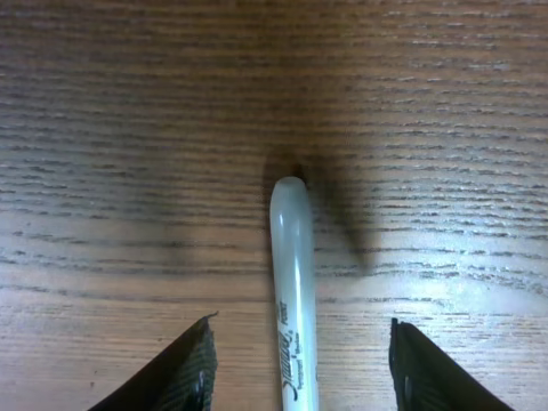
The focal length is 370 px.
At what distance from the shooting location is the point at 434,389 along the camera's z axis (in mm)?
63

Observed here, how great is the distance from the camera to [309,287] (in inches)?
4.03

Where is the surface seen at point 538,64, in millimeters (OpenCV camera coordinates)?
(61, -33, 80)

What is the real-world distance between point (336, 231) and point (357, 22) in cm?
5.3

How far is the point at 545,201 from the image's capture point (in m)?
0.094

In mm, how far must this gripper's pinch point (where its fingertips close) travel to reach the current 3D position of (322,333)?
28

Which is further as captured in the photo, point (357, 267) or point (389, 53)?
point (357, 267)

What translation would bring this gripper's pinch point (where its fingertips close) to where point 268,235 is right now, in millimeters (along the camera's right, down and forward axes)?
(-9, -26, 11)

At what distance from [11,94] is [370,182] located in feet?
0.299

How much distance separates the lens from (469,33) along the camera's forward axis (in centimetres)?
7.9

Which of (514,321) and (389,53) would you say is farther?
(514,321)

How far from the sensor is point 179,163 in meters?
0.098

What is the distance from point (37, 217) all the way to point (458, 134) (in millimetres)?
116

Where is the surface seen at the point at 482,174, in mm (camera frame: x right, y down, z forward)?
(55, -8, 93)

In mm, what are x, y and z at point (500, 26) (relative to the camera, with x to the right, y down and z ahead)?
(50, -40, 78)

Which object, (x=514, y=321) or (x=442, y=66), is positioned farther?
(x=514, y=321)

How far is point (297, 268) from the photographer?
0.099 metres

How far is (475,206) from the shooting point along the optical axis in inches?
3.80

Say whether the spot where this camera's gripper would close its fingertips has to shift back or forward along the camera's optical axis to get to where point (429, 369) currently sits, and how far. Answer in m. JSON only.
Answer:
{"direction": "back", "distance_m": 0.029}

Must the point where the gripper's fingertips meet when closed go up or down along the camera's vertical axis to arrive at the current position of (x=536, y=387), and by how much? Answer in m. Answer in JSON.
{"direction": "down", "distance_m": 0.031}

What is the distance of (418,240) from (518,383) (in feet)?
0.241

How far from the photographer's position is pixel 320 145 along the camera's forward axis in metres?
0.093

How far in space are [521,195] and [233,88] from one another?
0.263ft

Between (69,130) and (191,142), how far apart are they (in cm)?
3.1

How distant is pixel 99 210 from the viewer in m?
0.106
